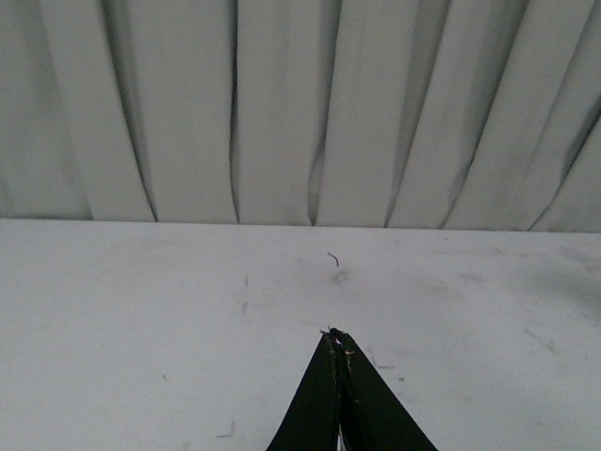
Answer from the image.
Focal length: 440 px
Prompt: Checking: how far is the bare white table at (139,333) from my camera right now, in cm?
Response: About 46.1 cm from the camera.

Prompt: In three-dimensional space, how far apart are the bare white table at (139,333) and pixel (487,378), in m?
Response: Around 0.365 m.

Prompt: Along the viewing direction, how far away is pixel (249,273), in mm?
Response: Pixel (249,273) sits about 561 mm away.

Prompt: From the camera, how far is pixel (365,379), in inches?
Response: Approximately 3.2 in.

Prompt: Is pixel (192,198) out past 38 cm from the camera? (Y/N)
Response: Y

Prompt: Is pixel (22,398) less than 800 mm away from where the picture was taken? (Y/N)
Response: Y

